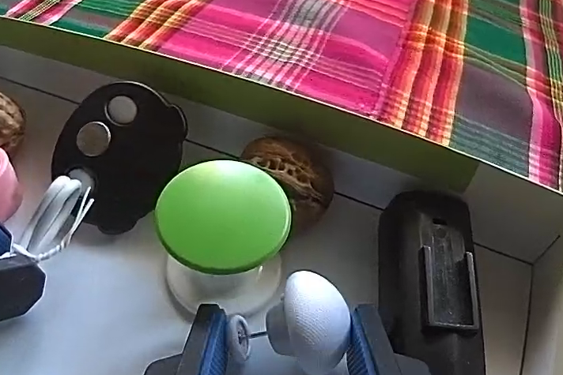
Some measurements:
Excluding the object nearer the right edge of the view, which one remains, the grey knob at pixel (314, 320) or the green knob at pixel (223, 217)?
a. the green knob
b. the grey knob
a
Reading the picture as a north-up map, is the grey knob at pixel (314, 320) further south than the green knob at pixel (223, 217)?
a. no
b. yes
b
Which way do you tap the green knob at pixel (223, 217), left or right in this view, to close the gap between it and the grey knob at pixel (314, 320)?
a. left
b. right
b
